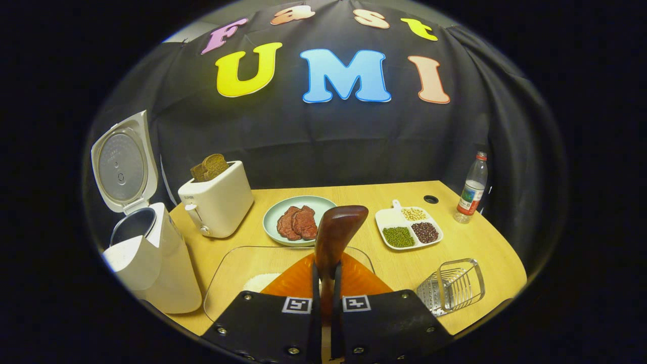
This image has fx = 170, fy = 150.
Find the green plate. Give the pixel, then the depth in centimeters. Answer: (275, 212), 44.8 cm
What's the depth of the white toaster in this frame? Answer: Close to 32.7 cm.
